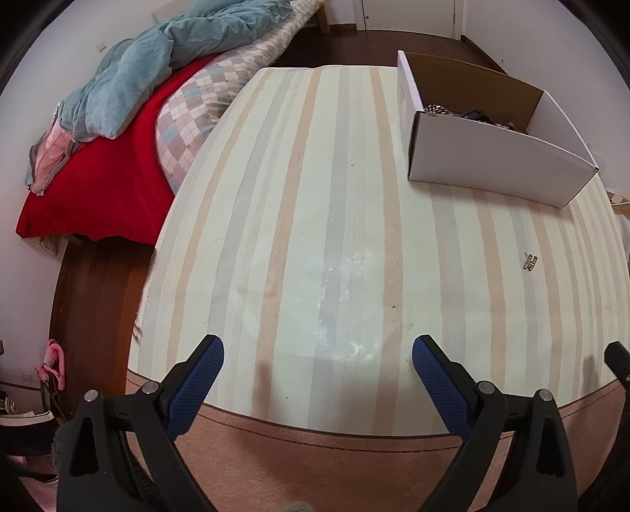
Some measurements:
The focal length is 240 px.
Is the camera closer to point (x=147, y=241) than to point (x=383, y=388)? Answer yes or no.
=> no
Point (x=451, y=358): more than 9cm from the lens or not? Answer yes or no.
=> yes
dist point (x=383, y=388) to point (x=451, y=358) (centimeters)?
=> 4.9cm
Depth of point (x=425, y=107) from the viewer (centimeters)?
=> 20.3cm
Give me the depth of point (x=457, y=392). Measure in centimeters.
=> 6.6cm
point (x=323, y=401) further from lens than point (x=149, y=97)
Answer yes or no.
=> no
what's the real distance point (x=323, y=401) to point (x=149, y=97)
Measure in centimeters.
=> 47.5cm
